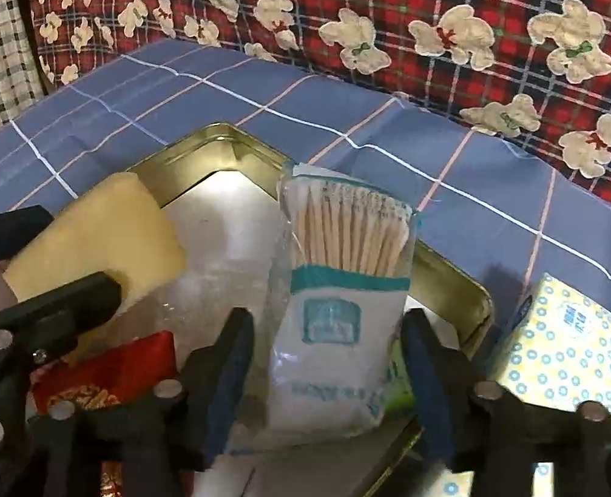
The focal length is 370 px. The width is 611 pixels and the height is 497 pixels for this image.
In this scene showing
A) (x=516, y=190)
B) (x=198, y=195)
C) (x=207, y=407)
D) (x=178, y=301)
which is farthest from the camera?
(x=516, y=190)

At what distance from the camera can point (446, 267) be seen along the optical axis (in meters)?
0.16

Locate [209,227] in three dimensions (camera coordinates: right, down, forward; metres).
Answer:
(-0.060, -0.013, 0.225)

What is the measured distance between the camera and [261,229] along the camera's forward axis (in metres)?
0.22

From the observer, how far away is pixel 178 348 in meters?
0.18

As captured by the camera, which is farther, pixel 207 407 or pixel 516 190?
pixel 516 190

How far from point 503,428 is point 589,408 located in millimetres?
24

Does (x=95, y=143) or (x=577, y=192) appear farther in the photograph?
(x=95, y=143)

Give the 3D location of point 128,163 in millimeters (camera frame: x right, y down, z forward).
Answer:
(-147, -68, 279)

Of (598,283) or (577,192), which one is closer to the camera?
(598,283)

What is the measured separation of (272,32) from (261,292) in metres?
0.31

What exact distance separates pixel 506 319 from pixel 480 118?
19.8cm

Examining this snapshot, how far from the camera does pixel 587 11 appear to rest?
0.17 metres

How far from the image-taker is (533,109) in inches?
10.37

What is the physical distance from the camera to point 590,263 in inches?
8.81

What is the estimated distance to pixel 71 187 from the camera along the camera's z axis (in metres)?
0.26

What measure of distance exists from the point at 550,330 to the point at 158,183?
0.23m

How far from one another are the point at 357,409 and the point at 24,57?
3.171 ft

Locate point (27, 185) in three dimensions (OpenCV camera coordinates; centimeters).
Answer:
(-25.0, -5.0, 26.2)

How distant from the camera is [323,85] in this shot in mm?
352

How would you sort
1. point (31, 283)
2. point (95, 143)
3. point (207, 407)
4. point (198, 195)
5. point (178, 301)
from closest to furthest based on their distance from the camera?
point (207, 407)
point (31, 283)
point (178, 301)
point (198, 195)
point (95, 143)

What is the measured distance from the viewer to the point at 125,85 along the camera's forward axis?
36.5cm

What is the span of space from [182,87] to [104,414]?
36.3 cm
